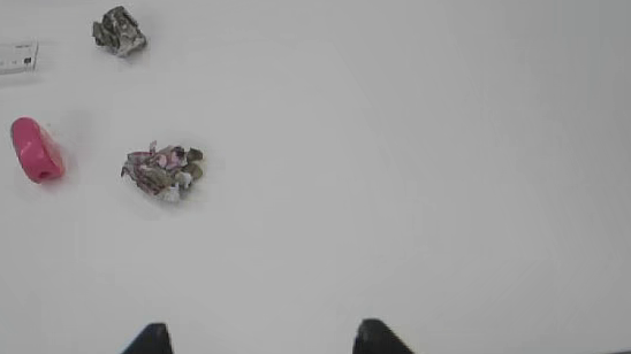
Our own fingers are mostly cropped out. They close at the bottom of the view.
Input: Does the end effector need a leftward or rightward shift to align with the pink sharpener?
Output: Left.
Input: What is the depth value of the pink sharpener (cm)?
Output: About 36.1 centimeters.
